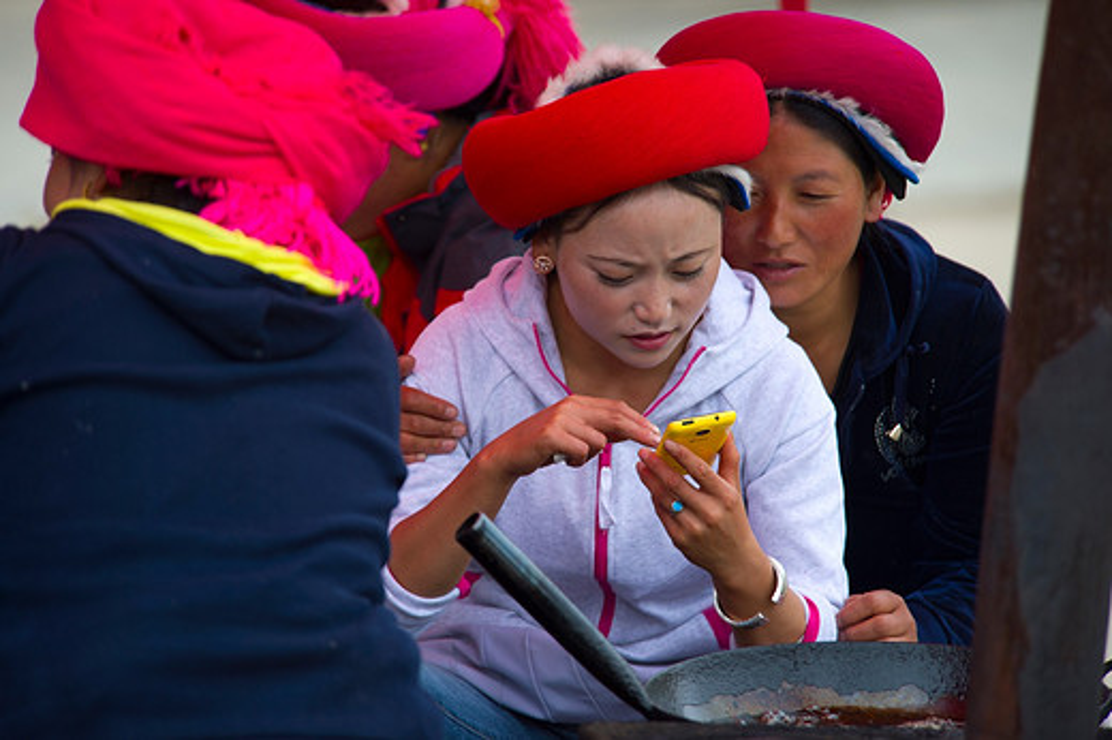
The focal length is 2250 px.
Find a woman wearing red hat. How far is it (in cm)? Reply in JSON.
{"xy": [869, 306], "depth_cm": 225.9}
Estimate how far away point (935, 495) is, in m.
2.240
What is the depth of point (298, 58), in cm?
166.6
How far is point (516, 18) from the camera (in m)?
2.432
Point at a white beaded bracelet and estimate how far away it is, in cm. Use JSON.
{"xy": [760, 614], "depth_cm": 187.5}
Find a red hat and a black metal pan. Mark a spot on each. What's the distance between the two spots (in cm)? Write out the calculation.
Red hat: at (614, 140), depth ≈ 189.3 cm
Black metal pan: at (747, 668), depth ≈ 179.5 cm
Difference across the image ≈ 44.5 cm
Depth difference = 189.3 - 179.5 = 9.8 cm
Distance = √(difference across the image² + depth difference²) = √(44.5² + 9.8²) = 45.6 cm
